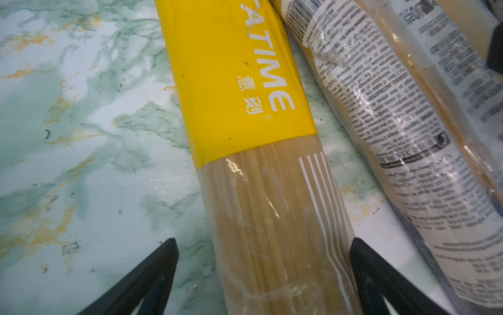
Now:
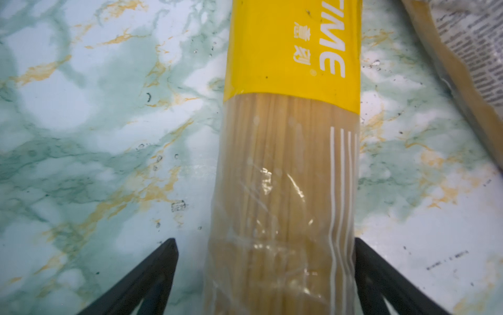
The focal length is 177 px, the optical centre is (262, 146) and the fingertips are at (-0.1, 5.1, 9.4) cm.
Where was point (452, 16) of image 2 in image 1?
[327, 66]
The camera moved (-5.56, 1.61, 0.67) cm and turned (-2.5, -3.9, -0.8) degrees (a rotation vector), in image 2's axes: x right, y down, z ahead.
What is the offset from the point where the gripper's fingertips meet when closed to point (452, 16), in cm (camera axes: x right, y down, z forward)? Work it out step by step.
Match in image 1: (327, 66)
Lens distortion: small
With the camera's turn undone = (327, 66) rotated by (2.5, 3.9, 0.8) degrees = (344, 55)
Disparity in x = 344 − 452 = -108 px
Pixels from centre = 344 − 262 = 82 px
Depth = (focal length × move right − pixels from centre × move ahead) / disparity = (177 × (-5.56) − 82 × 0.67) / (-108) = (-984.12 − 54.94) / (-108) = -1039.06 / (-108) = 9.6 cm
Right of the camera ≈ 10.5 cm
Down from the camera ≈ -6.6 cm
From the fingertips = (right, down, depth) − fingertips = (10.5, -6.6, 9.6) − (-0.1, 5.1, 9.4) = (10.6, -11.7, 0.2) cm
If I closed now, would that point be between the fingertips? no
